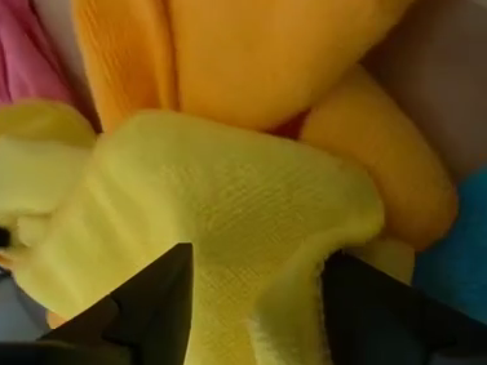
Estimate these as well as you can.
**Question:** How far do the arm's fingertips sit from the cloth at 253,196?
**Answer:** 0.7in

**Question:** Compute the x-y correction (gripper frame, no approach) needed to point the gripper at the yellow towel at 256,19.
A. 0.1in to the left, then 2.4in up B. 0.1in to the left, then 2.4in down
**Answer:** A

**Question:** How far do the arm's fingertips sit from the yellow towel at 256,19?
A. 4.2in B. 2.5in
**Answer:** B

